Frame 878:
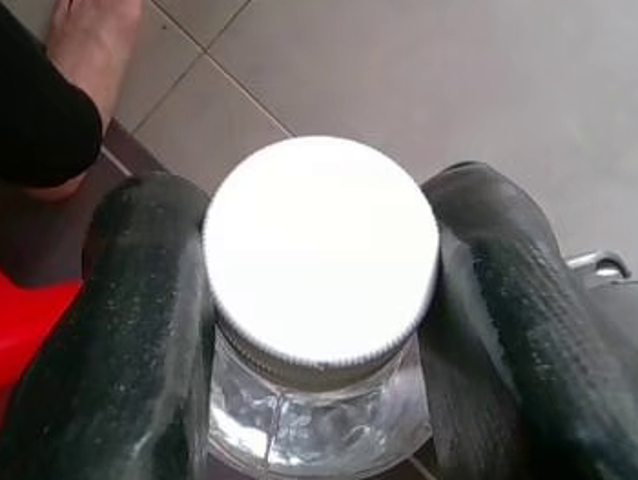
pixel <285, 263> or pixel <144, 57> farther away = Pixel <144, 57>
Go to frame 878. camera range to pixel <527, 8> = 60.5 cm
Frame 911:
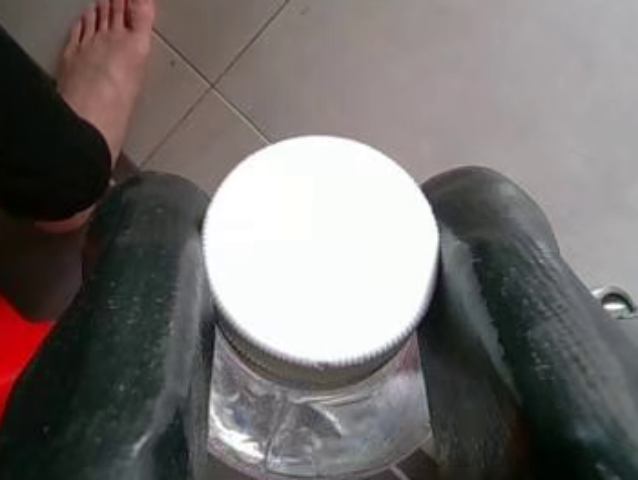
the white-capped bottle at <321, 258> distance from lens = 8.3 cm
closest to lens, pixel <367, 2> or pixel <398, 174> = Pixel <398, 174>
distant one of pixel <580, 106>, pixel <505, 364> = Pixel <580, 106>
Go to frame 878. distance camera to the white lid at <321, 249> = 8.2 cm
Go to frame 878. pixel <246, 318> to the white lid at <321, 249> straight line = 1.1 cm
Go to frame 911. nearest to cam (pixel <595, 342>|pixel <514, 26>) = Pixel <595, 342>
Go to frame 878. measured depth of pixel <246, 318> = 7.8 cm
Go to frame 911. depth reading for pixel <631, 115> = 61.0 cm
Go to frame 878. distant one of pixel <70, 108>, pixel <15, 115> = Pixel <70, 108>
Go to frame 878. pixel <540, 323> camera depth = 6.6 cm
